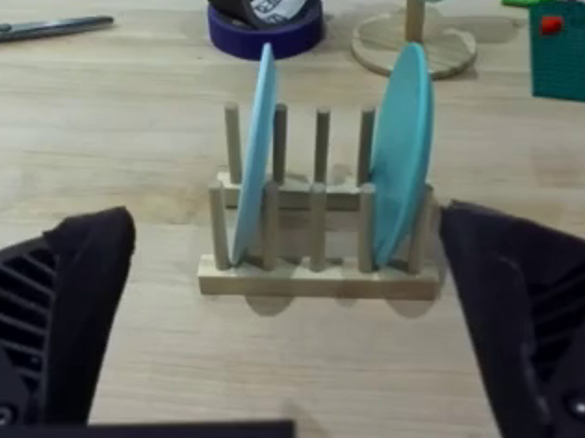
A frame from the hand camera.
Q: Tell me the distance between the camera and the blue plate located at [259, 153]. In centimetres, please.
A: 30.0cm
Q: Compute the depth of the rack located at [316, 264] in camera coordinates. In centimetres, please.
A: 35.9cm
Q: Is the point at [288, 91] nearer to the camera than the point at [184, 236], or the other way round?
A: The point at [184, 236]
Q: How far does the camera sit from the point at [374, 179]? In centimetres, please.
A: 39.0cm
